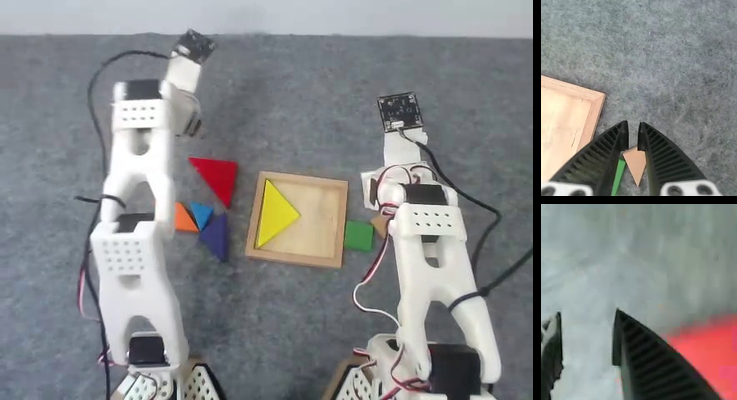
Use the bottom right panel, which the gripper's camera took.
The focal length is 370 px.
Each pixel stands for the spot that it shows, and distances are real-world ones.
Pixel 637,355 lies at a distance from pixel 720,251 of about 7 centimeters.
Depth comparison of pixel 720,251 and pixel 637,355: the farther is pixel 720,251.
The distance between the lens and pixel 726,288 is 16 centimeters.
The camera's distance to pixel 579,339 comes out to 17 centimeters.
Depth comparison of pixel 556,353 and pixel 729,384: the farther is pixel 729,384.
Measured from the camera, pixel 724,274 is 16 centimeters away.
